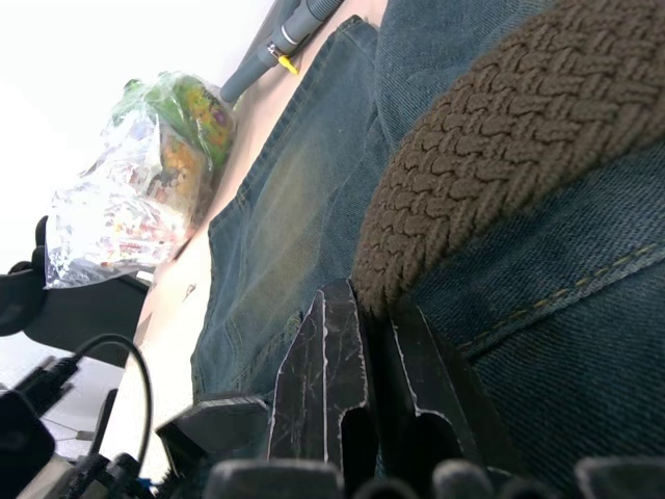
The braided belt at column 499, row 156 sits 6.4 cm from the camera.
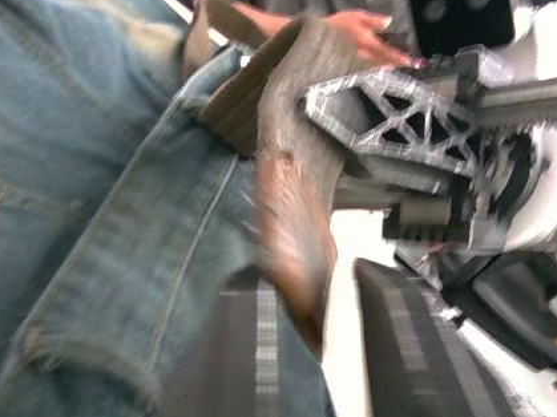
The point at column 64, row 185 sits 21.2 cm from the camera.
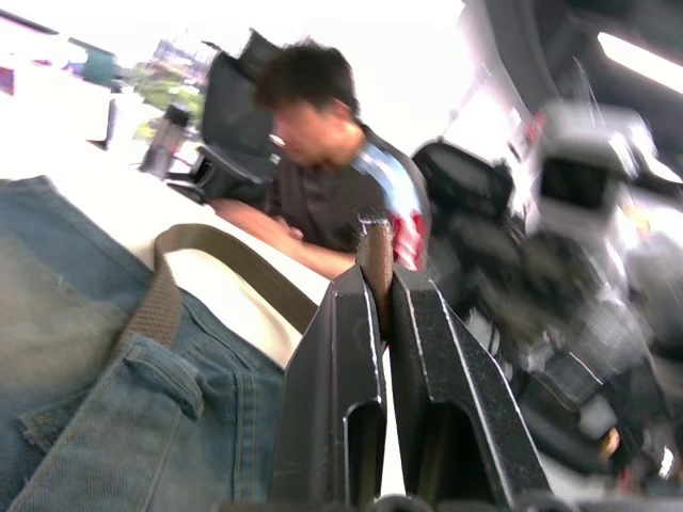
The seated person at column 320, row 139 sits 88.3 cm from the camera.
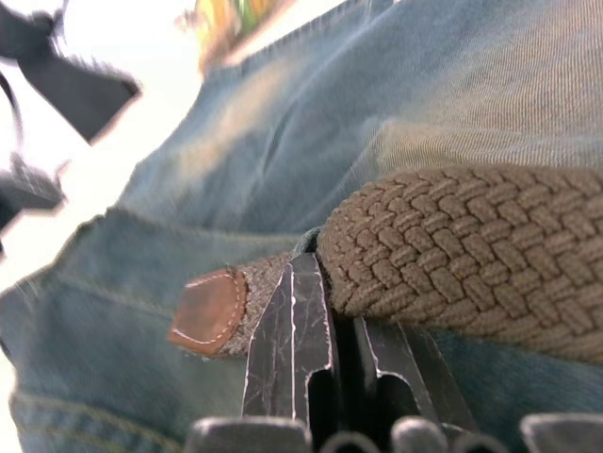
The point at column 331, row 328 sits 6.2 cm from the camera.
